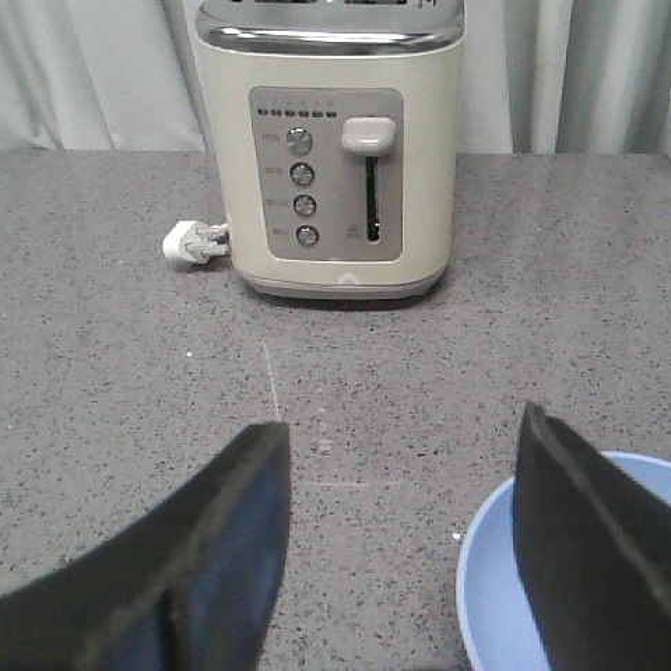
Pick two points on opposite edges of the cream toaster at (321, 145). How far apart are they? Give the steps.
True size: about 14.5 cm
Endpoints: (211, 139), (456, 154)
Apparent size = sqrt((456 - 211)^2 + (154 - 139)^2) = 245 px
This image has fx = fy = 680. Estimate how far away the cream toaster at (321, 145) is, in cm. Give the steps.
Depth = focal length * true size / apparent size = 680 * 14.5 / 245 = 40.2 cm
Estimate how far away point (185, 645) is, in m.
0.073
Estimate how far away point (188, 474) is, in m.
0.358
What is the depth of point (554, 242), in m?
0.540
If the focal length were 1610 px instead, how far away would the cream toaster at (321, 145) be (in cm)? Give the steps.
Depth = focal length * true size / apparent size = 1610 * 14.5 / 245 = 95.3 cm
